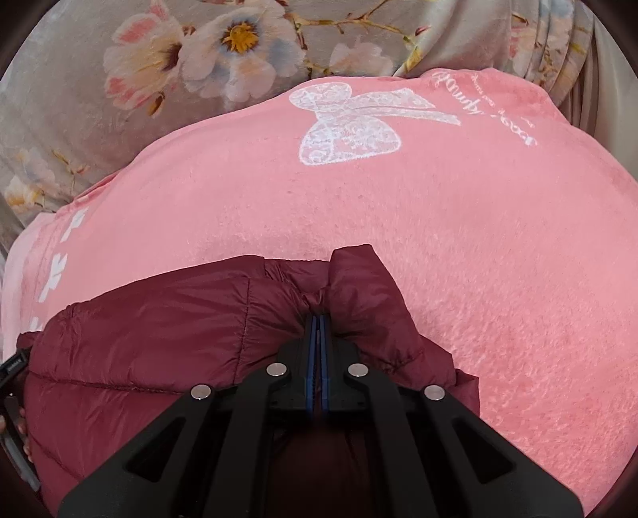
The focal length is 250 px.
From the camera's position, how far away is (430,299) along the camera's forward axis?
4.73 inches

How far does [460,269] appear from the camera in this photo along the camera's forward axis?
126 mm

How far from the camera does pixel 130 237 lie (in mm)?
234

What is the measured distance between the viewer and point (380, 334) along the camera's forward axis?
0.11m

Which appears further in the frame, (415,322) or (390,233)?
(390,233)

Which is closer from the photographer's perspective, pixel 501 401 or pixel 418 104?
pixel 501 401

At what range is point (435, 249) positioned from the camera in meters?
0.14

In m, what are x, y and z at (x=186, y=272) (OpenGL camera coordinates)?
(-0.095, -0.010, -0.158)

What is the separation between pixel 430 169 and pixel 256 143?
204 millimetres

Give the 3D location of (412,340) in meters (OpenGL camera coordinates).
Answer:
(0.043, -0.038, -0.102)

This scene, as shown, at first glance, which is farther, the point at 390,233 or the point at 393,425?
the point at 390,233

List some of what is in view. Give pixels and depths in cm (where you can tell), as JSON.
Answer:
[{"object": "bedcover", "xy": [80, 140]}, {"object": "jacket", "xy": [160, 327], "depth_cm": 13.6}, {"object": "pink blanket", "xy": [479, 259], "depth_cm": 12.6}]

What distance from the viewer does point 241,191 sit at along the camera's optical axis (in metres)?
0.22

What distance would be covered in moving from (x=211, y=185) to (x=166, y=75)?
283mm

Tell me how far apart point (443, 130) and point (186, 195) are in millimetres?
299

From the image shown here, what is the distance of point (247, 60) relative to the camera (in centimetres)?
31.0

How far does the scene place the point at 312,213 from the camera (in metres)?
0.18

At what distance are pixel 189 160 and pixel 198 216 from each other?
5.28 inches
